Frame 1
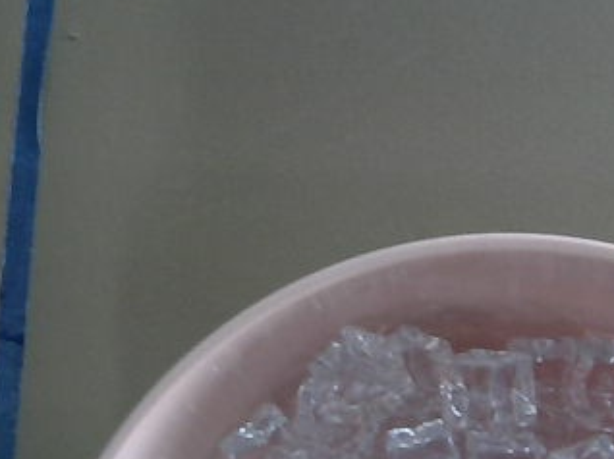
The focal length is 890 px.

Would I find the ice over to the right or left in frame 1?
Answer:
Right.
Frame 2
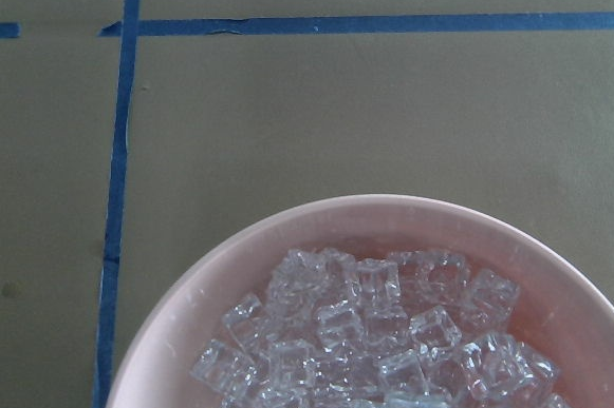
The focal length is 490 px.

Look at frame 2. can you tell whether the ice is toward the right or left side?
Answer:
Right.
